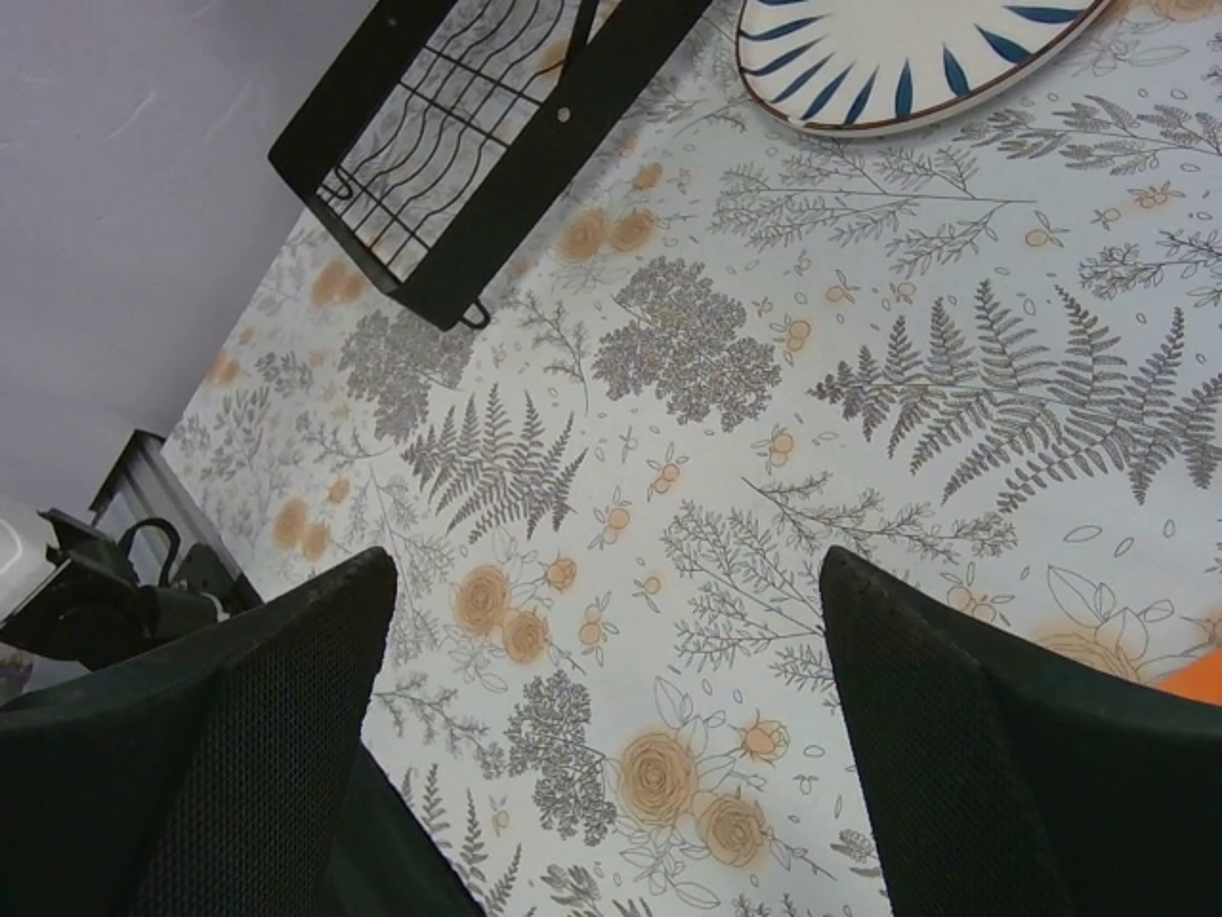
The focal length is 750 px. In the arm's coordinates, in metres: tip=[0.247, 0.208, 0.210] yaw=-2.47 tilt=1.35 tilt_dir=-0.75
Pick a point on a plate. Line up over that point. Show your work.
Plate: at (863, 67)
Going straight down, the gripper lands at: (878, 688)
Error right in the picture ≈ 0.042 m
Error up in the picture ≈ 0.310 m
Picture right, in the arm's axes = (cos(yaw), sin(yaw)) = (cos(-2.47), sin(-2.47)) = (-0.783, -0.622)
Picture up, in the arm's axes = (-sin(yaw), cos(yaw)) = (0.622, -0.783)
Move = error right × picture right + error up × picture up = 0.042 × (-0.783, -0.622) + 0.310 × (0.622, -0.783) = (0.160, -0.269) m
Target = tip + move = (0.247, 0.208) + (0.160, -0.269) = (0.407, -0.061) m
Distance to move = √(0.160² + (-0.269)²) = 0.313 m
Already lined up (within 0.02 m)? 0.313 ≥ 0.02, so no
